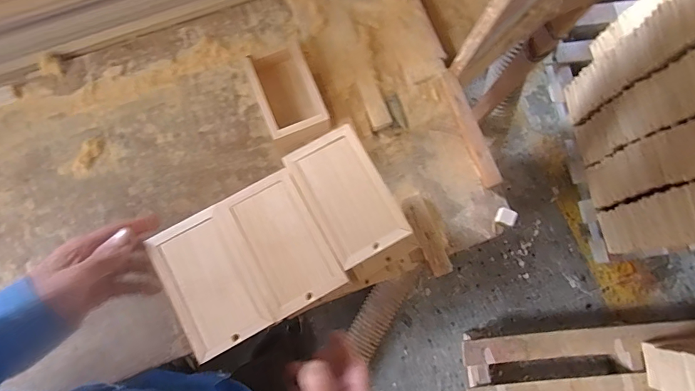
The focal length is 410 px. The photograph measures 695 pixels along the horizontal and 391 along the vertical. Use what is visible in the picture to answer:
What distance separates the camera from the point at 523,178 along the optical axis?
1.337m

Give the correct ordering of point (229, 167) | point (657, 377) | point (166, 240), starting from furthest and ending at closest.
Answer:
point (657, 377)
point (229, 167)
point (166, 240)

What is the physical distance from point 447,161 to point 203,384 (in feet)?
1.532

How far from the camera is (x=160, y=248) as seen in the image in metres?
0.386

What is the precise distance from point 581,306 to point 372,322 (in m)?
0.646

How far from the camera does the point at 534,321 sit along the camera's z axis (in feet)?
4.170

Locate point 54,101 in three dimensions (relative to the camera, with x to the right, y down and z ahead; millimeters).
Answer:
(-405, -129, 563)

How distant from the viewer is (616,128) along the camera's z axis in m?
1.075

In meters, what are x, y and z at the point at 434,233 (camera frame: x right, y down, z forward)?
(0.111, 0.048, 0.520)

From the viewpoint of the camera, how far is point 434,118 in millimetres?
556

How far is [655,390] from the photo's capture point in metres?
1.087

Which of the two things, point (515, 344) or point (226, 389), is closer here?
point (226, 389)

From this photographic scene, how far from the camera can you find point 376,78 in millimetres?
559

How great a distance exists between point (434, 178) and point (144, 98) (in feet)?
1.362

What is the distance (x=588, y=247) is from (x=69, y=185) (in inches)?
52.91

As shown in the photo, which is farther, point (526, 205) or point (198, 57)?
point (526, 205)

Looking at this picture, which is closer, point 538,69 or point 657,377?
point 657,377

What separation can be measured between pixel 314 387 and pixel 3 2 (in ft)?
1.776

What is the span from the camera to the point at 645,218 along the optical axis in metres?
1.022

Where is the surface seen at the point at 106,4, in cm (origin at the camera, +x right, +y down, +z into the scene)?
(-30.7, -24.4, 51.9)

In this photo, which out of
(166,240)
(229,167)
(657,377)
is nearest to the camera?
(166,240)

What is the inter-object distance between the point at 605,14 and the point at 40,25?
4.767 feet

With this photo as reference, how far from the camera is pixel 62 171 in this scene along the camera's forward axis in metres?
0.548
